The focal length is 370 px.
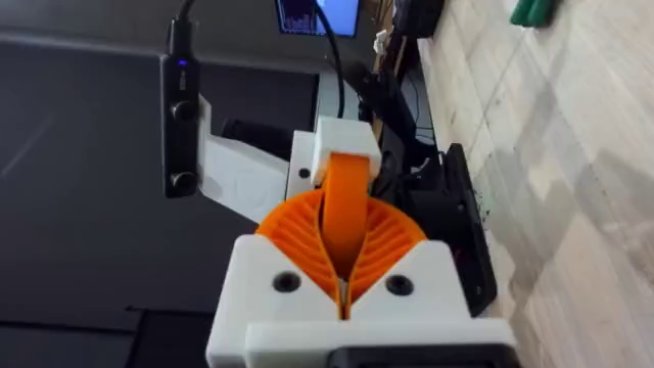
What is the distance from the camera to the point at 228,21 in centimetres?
321.5

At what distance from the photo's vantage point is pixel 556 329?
259 mm

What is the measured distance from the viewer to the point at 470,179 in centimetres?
43.0

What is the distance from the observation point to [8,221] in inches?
96.43

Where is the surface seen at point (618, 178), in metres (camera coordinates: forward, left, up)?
(0.220, -0.169, 0.000)

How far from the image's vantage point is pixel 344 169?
0.15 m

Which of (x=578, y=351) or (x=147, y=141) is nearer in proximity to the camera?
(x=578, y=351)

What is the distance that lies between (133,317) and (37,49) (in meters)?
2.75

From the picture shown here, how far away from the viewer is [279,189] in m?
0.29

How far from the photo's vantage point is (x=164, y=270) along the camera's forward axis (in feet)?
7.67

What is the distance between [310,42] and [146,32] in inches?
56.41

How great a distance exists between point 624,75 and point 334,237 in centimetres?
21.1

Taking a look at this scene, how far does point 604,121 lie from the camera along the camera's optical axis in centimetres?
23.6

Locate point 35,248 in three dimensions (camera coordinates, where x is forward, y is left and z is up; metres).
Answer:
(2.356, 1.871, -0.447)

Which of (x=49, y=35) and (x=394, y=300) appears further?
(x=49, y=35)

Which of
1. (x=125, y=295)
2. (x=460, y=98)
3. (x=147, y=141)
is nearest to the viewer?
(x=460, y=98)

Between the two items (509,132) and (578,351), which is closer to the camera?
(578,351)

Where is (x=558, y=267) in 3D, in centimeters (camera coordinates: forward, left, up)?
(26.5, -16.1, -6.3)

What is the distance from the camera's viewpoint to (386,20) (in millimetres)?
1802

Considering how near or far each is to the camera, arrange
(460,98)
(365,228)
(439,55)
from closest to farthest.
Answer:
(365,228)
(460,98)
(439,55)

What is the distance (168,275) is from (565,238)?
95.84 inches

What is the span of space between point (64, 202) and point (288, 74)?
2041mm

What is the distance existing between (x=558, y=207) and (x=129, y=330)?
2414mm
